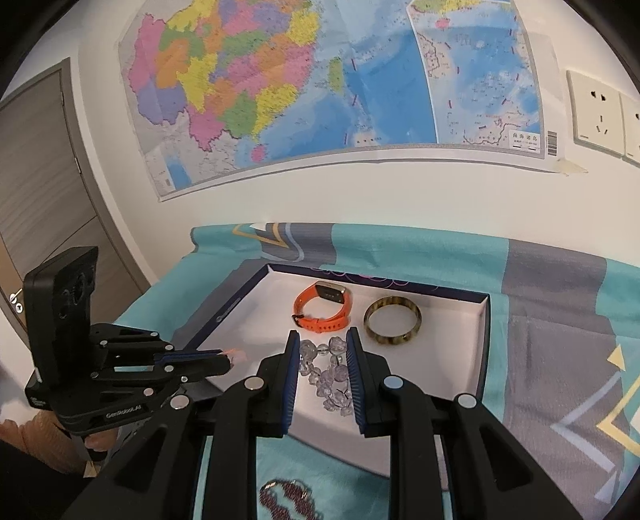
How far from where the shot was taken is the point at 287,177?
37.3cm

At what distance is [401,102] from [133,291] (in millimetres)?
1600

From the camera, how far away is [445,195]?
0.873 feet

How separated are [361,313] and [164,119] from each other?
0.613 metres

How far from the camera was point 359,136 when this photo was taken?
274mm

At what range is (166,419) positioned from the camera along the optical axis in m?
0.054

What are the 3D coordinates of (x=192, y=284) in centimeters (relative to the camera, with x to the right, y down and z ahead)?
(-25.6, 1.5, 43.8)

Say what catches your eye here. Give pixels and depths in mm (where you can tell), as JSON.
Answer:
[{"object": "dark red bead bracelet", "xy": [290, 495]}, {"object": "clear bead bracelet", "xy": [328, 376]}, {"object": "orange watch", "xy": [322, 308], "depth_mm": 299}, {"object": "white floor", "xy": [256, 316], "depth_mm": 317}, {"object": "tortoiseshell bangle", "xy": [394, 326]}]

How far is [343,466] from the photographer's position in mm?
150

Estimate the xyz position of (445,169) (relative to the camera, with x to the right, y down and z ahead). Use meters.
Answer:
(0.148, -0.128, 0.246)

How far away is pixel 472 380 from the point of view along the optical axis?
173mm

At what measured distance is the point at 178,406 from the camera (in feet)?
0.202

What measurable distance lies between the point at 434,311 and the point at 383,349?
2.82 inches

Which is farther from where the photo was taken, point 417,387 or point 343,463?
point 343,463

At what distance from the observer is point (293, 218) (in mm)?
420

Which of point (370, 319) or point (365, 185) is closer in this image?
point (370, 319)

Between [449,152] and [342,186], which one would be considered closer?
[449,152]

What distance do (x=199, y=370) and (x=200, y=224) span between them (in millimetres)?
549
